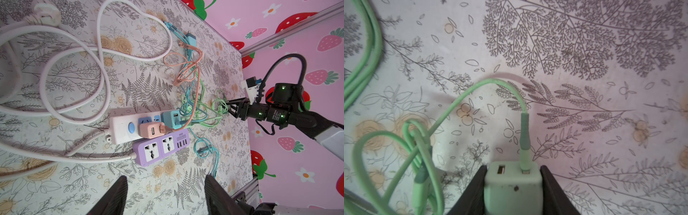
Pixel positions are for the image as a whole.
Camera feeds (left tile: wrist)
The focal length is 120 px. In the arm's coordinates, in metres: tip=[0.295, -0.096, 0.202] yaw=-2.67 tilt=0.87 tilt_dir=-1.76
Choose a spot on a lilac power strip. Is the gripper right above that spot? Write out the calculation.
Lilac power strip: pixel (158, 150)
Where the gripper would land: (109, 154)
Error right in the image ≈ 0.099 m
Error up in the image ≈ 0.002 m
Image right, in the arm's axes = (cos(yaw), sin(yaw)) = (cos(-2.67), sin(-2.67)) = (-0.891, -0.454)
Image up, in the arm's axes = (-sin(yaw), cos(yaw)) = (0.454, -0.891)
Move = error right × image right + error up × image up = 0.099 × (-0.891, -0.454) + 0.002 × (0.454, -0.891) = (-0.087, -0.047) m
Goal = tip + move = (0.295, -0.096) + (-0.087, -0.047) = (0.208, -0.143) m
Distance to move = √((-0.087)² + (-0.047)²) = 0.099 m
Lined up (within 0.02 m)? 0.099 ≥ 0.02, so no
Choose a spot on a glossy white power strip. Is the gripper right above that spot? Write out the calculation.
Glossy white power strip: pixel (121, 130)
Where the gripper would land: (109, 154)
Error right in the image ≈ 0.011 m
Error up in the image ≈ 0.046 m
Image right, in the arm's axes = (cos(yaw), sin(yaw)) = (cos(-2.67), sin(-2.67)) = (-0.891, -0.454)
Image up, in the arm's axes = (-sin(yaw), cos(yaw)) = (0.454, -0.891)
Move = error right × image right + error up × image up = 0.011 × (-0.891, -0.454) + 0.046 × (0.454, -0.891) = (0.011, -0.046) m
Goal = tip + move = (0.295, -0.096) + (0.011, -0.046) = (0.306, -0.142) m
Distance to move = √(0.011² + (-0.046)²) = 0.047 m
Lined up (within 0.02 m)? 0.047 ≥ 0.02, so no
